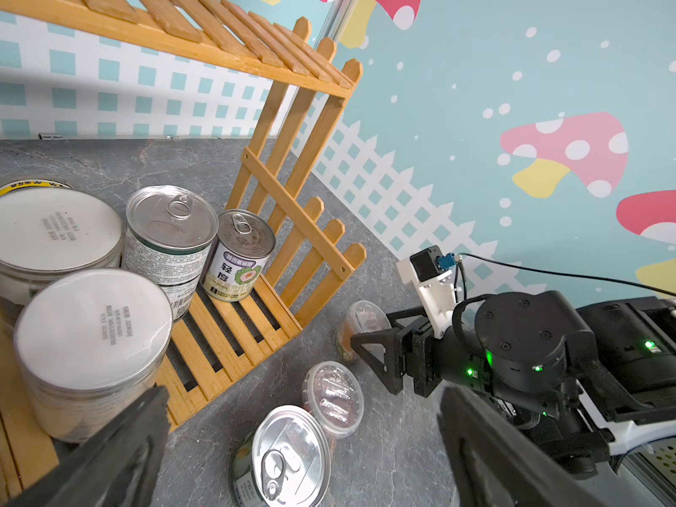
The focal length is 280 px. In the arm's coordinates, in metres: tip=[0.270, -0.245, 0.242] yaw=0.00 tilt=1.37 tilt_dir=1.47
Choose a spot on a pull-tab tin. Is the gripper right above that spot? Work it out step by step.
Pull-tab tin: pixel (286, 456)
Where the gripper would land: below the image
Error right in the image ≈ 0.069 m
Error up in the image ≈ 0.038 m
Image right, in the arm's axes = (cos(yaw), sin(yaw)) = (cos(0.00), sin(0.00)) = (1.000, 0.000)
Image up, in the arm's axes = (-sin(yaw), cos(yaw)) = (0.000, 1.000)
Move = error right · image right + error up · image up = 0.069 · (1.000, 0.000) + 0.038 · (0.000, 1.000) = (0.069, 0.038) m
New position = tip + move = (0.270, -0.245) + (0.069, 0.038) = (0.339, -0.207) m
Length of the move = √(0.069² + 0.038²) = 0.079 m
Lined up (within 0.02 m)? 0.079 ≥ 0.02, so no
